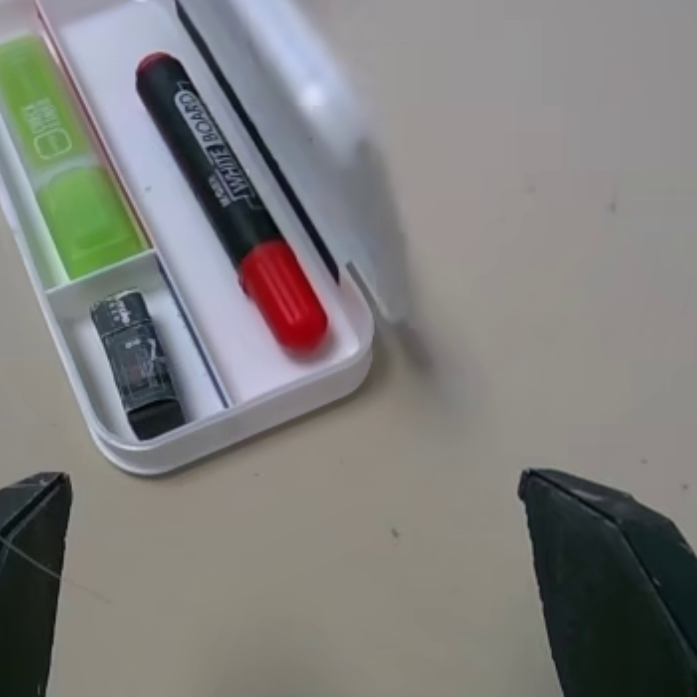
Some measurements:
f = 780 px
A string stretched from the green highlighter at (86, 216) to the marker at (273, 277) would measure 7 cm.
